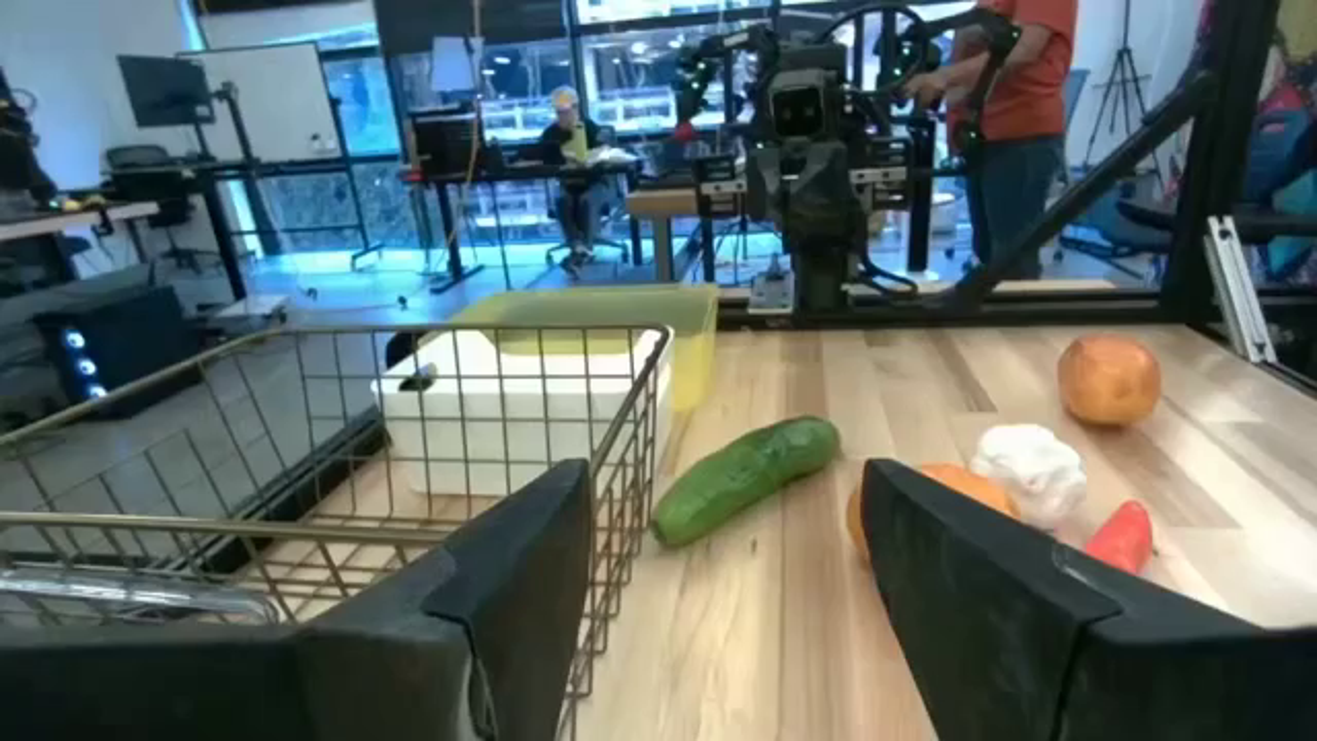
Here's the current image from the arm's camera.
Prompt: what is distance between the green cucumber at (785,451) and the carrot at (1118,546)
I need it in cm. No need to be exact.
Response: About 18 centimeters

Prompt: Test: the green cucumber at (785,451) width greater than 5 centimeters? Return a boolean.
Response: False

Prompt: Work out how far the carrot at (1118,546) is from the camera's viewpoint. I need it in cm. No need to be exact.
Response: About 33 centimeters

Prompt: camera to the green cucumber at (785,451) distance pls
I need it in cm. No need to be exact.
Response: About 43 centimeters

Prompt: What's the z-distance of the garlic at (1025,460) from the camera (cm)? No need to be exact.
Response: About 37 centimeters

